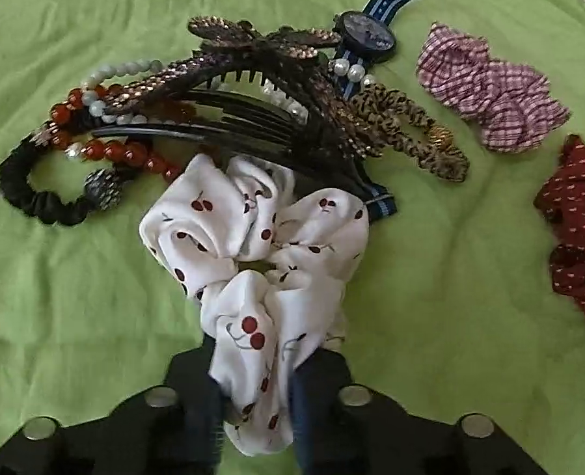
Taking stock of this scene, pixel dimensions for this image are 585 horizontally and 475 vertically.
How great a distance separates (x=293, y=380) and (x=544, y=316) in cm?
13.7

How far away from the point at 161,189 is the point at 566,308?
0.635 ft

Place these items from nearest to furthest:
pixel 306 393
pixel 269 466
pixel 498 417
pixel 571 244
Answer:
pixel 306 393 → pixel 269 466 → pixel 498 417 → pixel 571 244

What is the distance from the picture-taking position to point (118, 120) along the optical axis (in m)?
0.12

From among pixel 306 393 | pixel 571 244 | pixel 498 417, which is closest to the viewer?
pixel 306 393

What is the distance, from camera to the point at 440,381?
0.13 meters

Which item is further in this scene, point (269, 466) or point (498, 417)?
point (498, 417)

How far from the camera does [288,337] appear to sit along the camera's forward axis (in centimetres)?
9.0

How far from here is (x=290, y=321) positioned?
91 mm

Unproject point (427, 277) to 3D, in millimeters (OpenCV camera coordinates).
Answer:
(53, 16, 150)

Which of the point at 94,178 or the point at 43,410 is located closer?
the point at 43,410

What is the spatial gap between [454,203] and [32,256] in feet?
0.56

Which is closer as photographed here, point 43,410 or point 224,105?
point 43,410

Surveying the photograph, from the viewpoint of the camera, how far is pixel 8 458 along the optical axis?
1.98 inches

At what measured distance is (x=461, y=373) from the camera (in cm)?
13.4

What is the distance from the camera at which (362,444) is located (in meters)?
0.07

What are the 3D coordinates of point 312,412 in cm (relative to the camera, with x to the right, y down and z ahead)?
(0.4, 3.6, 7.7)

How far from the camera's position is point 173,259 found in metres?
0.10

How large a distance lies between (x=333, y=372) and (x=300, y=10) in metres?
0.21

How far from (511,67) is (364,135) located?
0.13 m

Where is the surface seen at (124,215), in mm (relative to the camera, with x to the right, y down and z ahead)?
(-58, -7, 129)

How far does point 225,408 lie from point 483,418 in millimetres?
56

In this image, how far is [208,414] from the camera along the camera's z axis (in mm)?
74
